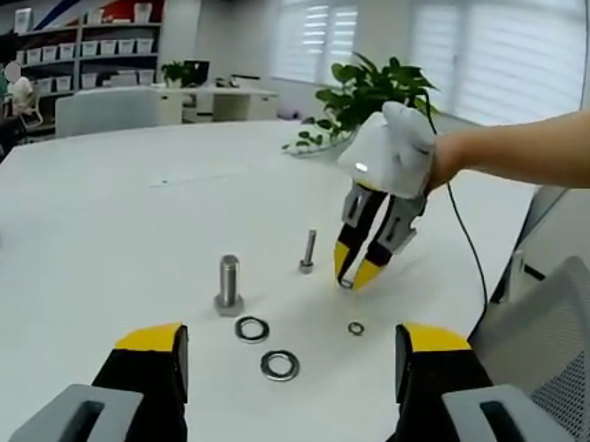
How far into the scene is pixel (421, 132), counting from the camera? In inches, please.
8.1
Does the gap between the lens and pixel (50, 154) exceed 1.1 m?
No.
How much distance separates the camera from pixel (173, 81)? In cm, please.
272.3
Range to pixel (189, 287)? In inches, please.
12.6
